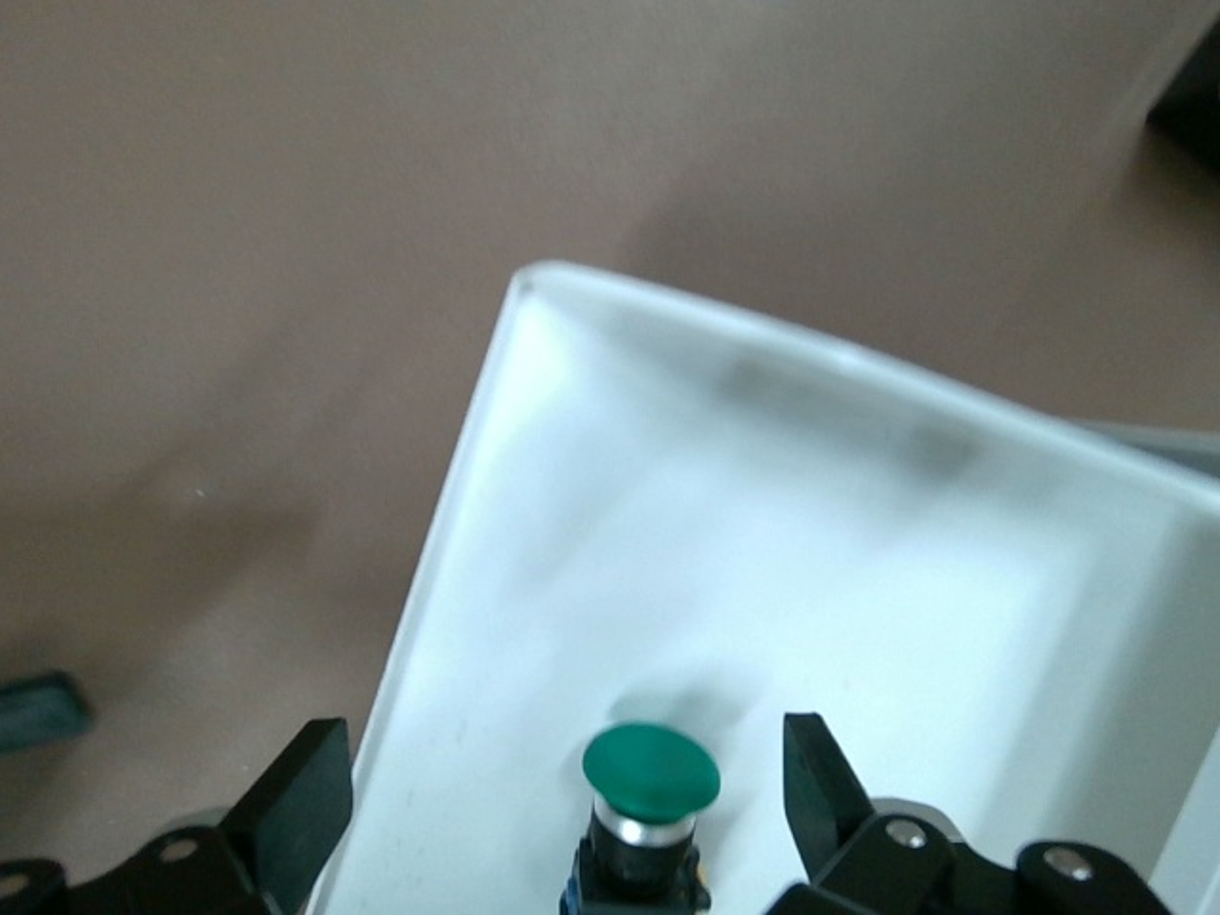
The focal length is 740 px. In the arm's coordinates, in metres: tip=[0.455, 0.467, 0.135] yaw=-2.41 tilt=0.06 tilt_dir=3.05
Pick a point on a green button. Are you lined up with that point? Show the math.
Green button: pixel (650, 771)
Where the gripper would land: (567, 637)
Error right in the image ~ 0.022 m
Error up in the image ~ -0.029 m
Image right, in the arm's axes = (cos(yaw), sin(yaw)) = (cos(-2.41), sin(-2.41)) = (-0.744, -0.668)
Image up, in the arm's axes = (-sin(yaw), cos(yaw)) = (0.668, -0.744)
Move = error right * image right + error up * image up = 0.022 * (-0.744, -0.668) + (-0.029) * (0.668, -0.744) = (-0.036, 0.007) m
New position = tip + move = (0.455, 0.467) + (-0.036, 0.007) = (0.419, 0.474) m
Length of the move = sqrt((-0.036)**2 + 0.007**2) = 0.037 m
Lined up (within 0.02 m)? 0.037 >= 0.02, so no
